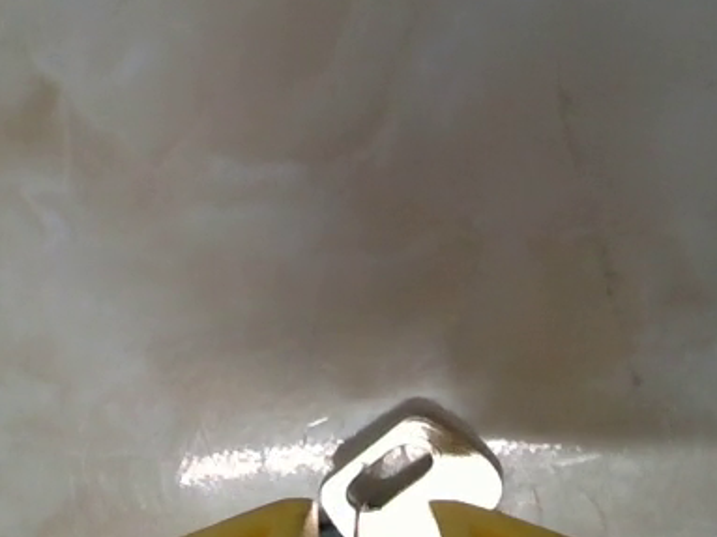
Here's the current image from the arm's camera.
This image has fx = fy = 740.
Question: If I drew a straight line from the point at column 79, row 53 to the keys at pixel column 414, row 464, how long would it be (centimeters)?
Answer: 7.5

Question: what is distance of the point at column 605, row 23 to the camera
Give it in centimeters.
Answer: 8.2

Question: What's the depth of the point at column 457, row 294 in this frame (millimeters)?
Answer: 99

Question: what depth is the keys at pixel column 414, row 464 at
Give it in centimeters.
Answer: 11.0

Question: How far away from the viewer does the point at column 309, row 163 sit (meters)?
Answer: 0.096

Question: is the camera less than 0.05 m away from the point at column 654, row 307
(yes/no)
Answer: no

